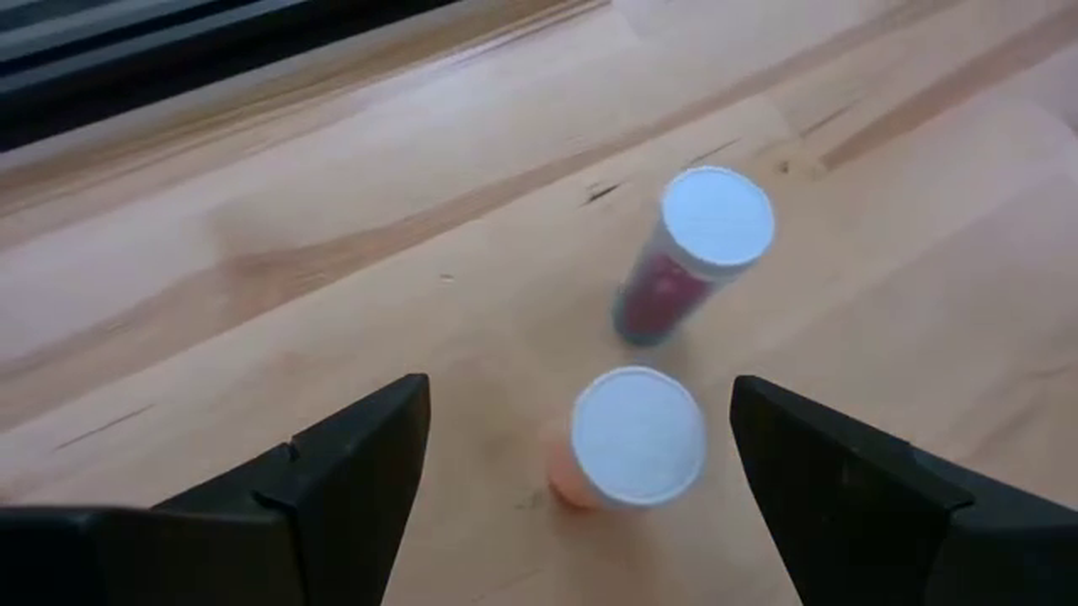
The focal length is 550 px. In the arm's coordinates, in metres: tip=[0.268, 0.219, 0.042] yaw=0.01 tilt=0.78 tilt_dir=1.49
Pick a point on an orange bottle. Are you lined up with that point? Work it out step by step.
Orange bottle: pixel (627, 441)
Where the gripper would land, going straight down: (593, 402)
Offset right in the picture: about 0.005 m
Offset up in the picture: about -0.009 m
Picture right, in the arm's axes = (cos(yaw), sin(yaw)) = (cos(0.01), sin(0.01)) = (1.000, 0.010)
Picture up, in the arm's axes = (-sin(yaw), cos(yaw)) = (-0.010, 1.000)
Move = offset right * picture right + offset up * picture up = 0.005 * (1.000, 0.010) + (-0.009) * (-0.010, 1.000) = (0.005, -0.009) m
New position = tip + move = (0.268, 0.219) + (0.005, -0.009) = (0.273, 0.210) m
Distance to move = sqrt(0.005^2 + (-0.009)^2) = 0.010 m
Lined up (within 0.02 m)? 0.010 < 0.02, so yes
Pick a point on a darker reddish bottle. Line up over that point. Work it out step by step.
Darker reddish bottle: pixel (691, 253)
Where the gripper would land, going straight down: (593, 402)
Offset right in the picture: about 0.022 m
Offset up in the picture: about 0.033 m
Picture right, in the arm's axes = (cos(yaw), sin(yaw)) = (cos(0.01), sin(0.01)) = (1.000, 0.010)
Picture up, in the arm's axes = (-sin(yaw), cos(yaw)) = (-0.010, 1.000)
Move = offset right * picture right + offset up * picture up = 0.022 * (1.000, 0.010) + 0.033 * (-0.010, 1.000) = (0.022, 0.033) m
New position = tip + move = (0.268, 0.219) + (0.022, 0.033) = (0.290, 0.252) m
Distance to move = sqrt(0.022^2 + 0.033^2) = 0.040 m
Lined up before the move (within 0.02 m)? 0.040 >= 0.02, so no
